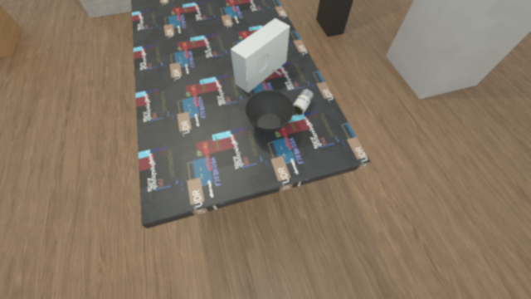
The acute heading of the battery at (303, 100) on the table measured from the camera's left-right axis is 61°.
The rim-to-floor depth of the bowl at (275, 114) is 2.1in.
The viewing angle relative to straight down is 30°.
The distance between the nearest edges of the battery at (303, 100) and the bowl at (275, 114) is 0.9in.
